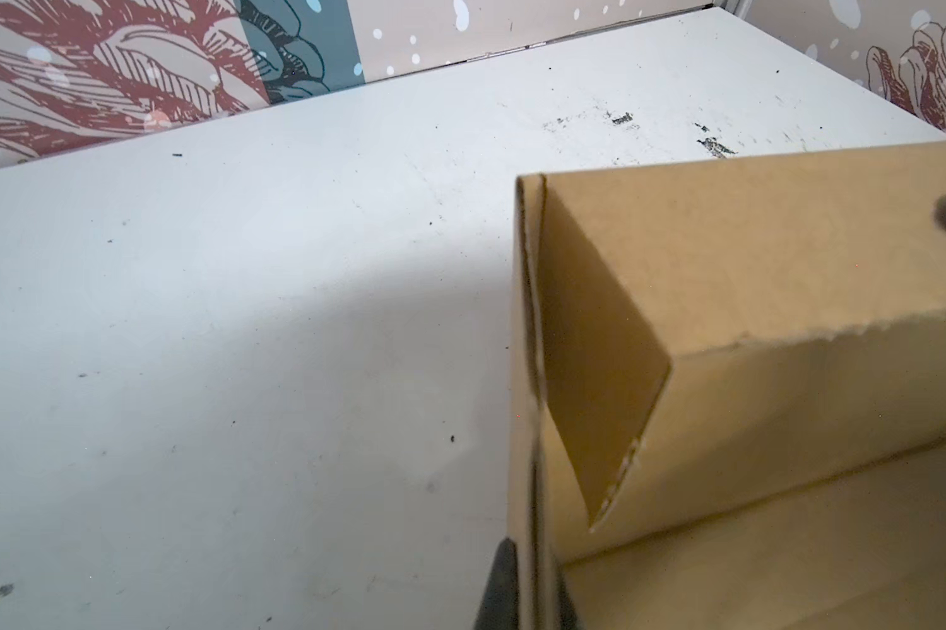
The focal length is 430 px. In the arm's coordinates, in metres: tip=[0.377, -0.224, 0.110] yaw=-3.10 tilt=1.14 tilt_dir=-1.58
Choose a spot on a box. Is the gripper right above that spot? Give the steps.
Box: pixel (796, 279)
Where the gripper would land: (490, 615)
Offset right in the image ≈ 0.046 m
Offset up in the image ≈ 0.035 m
Image right, in the arm's axes = (cos(yaw), sin(yaw)) = (cos(-3.10), sin(-3.10)) = (-0.999, -0.042)
Image up, in the arm's axes = (-sin(yaw), cos(yaw)) = (0.042, -0.999)
Move = offset right × image right + offset up × image up = 0.046 × (-0.999, -0.042) + 0.035 × (0.042, -0.999) = (-0.044, -0.037) m
Target = tip + move = (0.377, -0.224) + (-0.044, -0.037) = (0.333, -0.261) m
Distance to move = √((-0.044)² + (-0.037)²) = 0.057 m
Lined up (within 0.02 m)? 0.057 ≥ 0.02, so no
